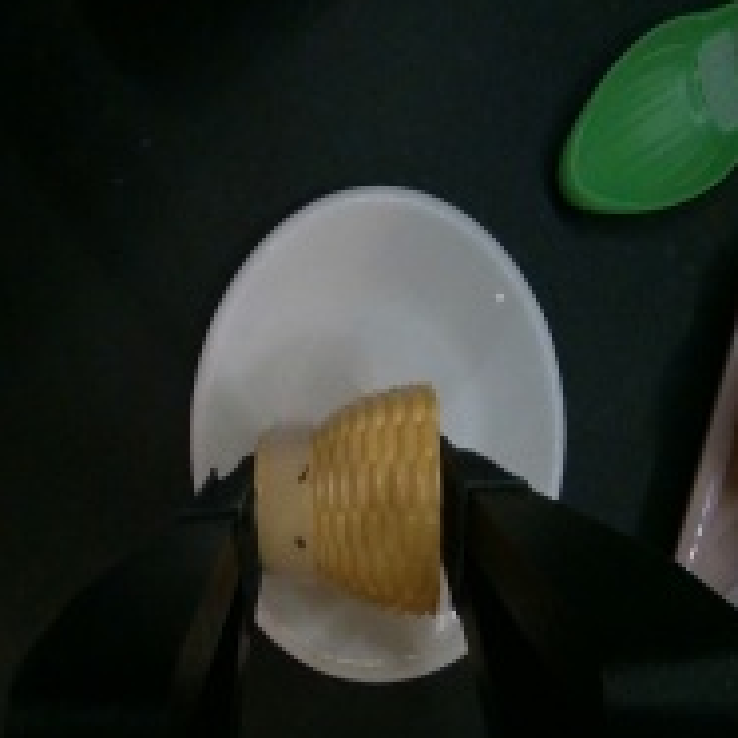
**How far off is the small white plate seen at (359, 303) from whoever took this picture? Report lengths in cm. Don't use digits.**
Seventeen centimetres.

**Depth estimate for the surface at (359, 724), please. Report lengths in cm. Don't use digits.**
Eighteen centimetres.

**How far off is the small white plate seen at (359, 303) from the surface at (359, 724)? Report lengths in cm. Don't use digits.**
Nine centimetres.

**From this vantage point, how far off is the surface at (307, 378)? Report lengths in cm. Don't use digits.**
Seventeen centimetres.

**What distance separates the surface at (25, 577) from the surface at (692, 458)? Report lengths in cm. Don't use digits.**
Nineteen centimetres.

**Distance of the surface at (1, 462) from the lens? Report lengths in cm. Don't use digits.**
Seventeen centimetres.

